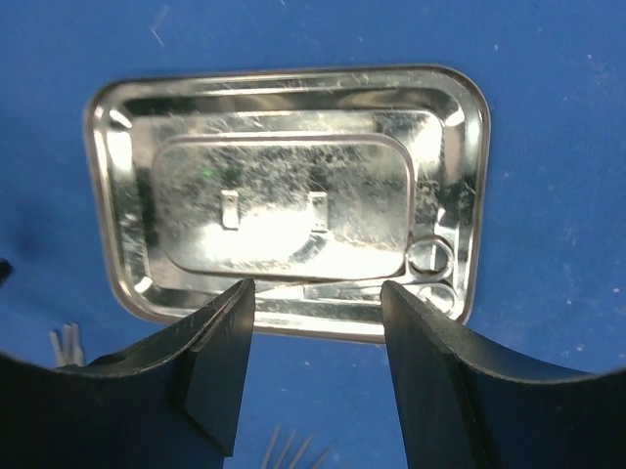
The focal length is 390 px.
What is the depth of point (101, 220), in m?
0.279
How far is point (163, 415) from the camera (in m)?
0.063
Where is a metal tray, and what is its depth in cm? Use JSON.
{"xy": [325, 185], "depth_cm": 23.7}
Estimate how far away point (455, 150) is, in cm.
21.4
